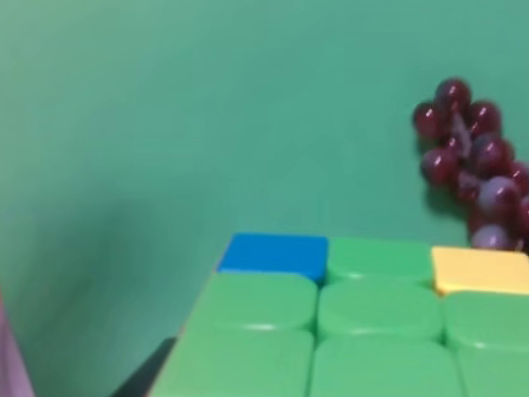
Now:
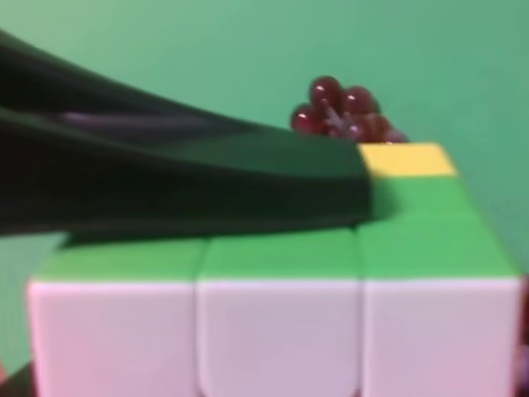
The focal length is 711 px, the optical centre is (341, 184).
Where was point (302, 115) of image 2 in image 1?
[426, 113]
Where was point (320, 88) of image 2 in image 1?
[450, 92]
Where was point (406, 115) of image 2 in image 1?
out of view
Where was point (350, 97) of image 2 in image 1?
[480, 113]
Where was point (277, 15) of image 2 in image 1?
[421, 0]
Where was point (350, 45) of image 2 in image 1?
[492, 57]
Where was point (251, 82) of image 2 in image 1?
[372, 58]
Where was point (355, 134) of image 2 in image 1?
[492, 154]
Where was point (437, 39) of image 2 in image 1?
out of view
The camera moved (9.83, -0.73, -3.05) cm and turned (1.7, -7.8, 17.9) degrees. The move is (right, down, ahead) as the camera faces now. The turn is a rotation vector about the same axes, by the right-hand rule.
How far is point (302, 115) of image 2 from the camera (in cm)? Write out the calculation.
In image 1: (426, 113)
Lens distortion: small
Corrected for the turn = (426, 113) rotated by (-1.7, 7.8, -17.9) degrees = (501, 94)
Disparity in x = 501 − 302 = 199 px
Pixels from centre = 501 − 341 = 160 px
Depth = (focal length × move right − pixels from centre × move ahead) / disparity = (711 × 9.83 − 160 × (-3.05)) / 199 = (6989.13 − (-488)) / 199 = 7477.13 / 199 = 37.6 cm
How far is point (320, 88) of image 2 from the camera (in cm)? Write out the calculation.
In image 1: (450, 92)
Lens distortion: small
Corrected for the turn = (450, 92) rotated by (-1.7, 7.8, -17.9) degrees = (518, 66)
Disparity in x = 518 − 320 = 198 px
Pixels from centre = 518 − 341 = 177 px
Depth = (focal length × move right − pixels from centre × move ahead) / disparity = (711 × 9.83 − 177 × (-3.05)) / 198 = (6989.13 − (-539.85)) / 198 = 7528.98 / 198 = 38.0 cm
